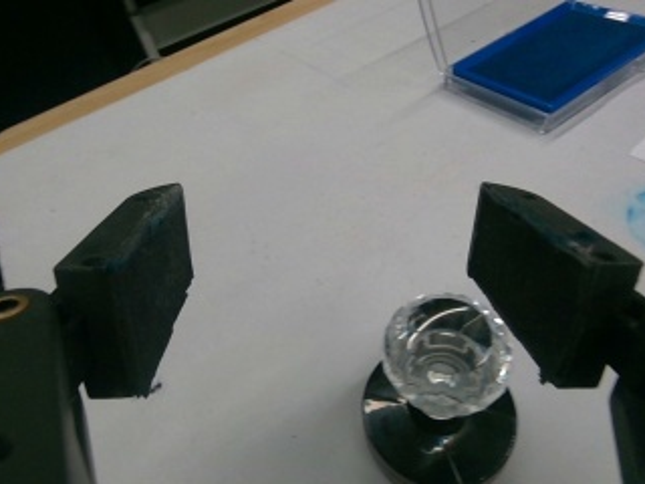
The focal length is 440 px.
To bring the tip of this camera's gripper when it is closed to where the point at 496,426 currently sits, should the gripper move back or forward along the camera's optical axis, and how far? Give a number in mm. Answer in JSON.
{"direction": "forward", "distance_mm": 43}

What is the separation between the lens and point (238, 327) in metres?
0.21

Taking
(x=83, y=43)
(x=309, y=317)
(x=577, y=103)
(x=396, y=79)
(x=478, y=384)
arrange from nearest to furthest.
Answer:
(x=478, y=384) → (x=309, y=317) → (x=577, y=103) → (x=396, y=79) → (x=83, y=43)

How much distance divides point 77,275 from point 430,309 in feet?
0.32

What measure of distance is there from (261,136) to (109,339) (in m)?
0.27

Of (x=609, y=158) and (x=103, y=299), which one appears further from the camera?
(x=609, y=158)

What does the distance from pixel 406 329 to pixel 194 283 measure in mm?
144

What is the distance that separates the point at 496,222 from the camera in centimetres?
10.0

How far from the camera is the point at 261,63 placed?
1.340 ft

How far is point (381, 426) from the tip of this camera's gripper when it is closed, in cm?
8.7

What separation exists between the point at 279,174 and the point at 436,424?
7.48 inches

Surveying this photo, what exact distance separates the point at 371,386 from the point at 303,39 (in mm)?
368

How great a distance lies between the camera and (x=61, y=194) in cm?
31.4

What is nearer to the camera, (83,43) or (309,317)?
(309,317)

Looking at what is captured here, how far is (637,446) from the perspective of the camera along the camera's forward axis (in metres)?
0.07

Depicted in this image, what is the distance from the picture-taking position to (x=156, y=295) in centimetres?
8.6

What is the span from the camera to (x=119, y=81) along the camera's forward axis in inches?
17.16

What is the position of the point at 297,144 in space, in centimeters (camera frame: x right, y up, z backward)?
(-1.8, 7.0, -31.1)

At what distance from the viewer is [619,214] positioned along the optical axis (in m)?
0.23

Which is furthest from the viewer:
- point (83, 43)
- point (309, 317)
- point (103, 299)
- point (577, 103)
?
point (83, 43)

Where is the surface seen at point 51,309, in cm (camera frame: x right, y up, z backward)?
(-4.4, -1.1, -6.9)

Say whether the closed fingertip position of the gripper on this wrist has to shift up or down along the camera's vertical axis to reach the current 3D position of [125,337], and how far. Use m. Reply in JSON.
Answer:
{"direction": "down", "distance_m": 0.021}

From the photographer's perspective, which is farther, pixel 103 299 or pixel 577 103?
pixel 577 103

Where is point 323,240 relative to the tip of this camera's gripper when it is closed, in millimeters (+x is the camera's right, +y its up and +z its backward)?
(-1, -4, -138)

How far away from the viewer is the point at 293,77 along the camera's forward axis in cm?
37.9

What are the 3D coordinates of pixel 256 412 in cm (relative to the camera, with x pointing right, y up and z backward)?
(-2.8, -7.3, -18.6)

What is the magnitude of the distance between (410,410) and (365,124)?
0.22 metres
